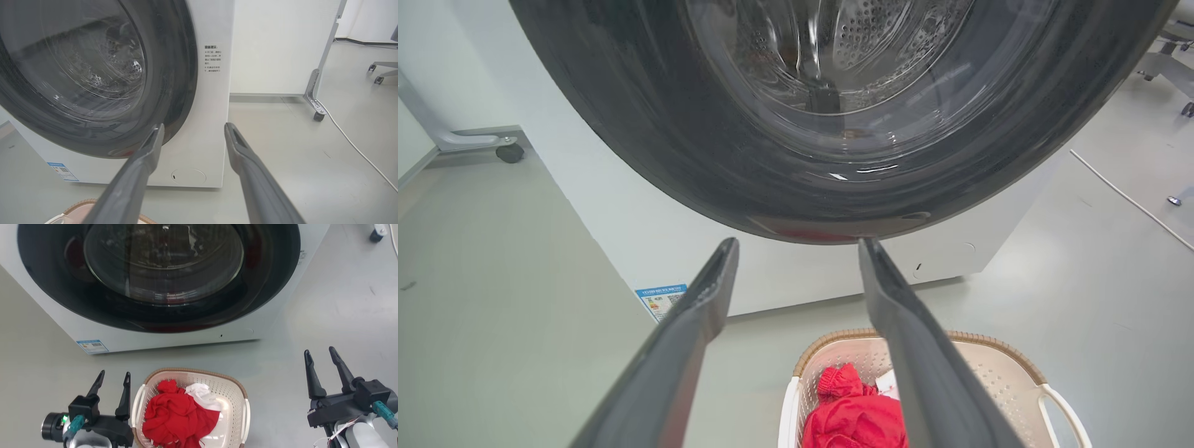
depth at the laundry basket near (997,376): 38.3 cm
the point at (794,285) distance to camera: 48.7 cm
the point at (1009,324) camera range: 61.2 cm
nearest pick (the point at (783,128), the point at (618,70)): the point at (618,70)
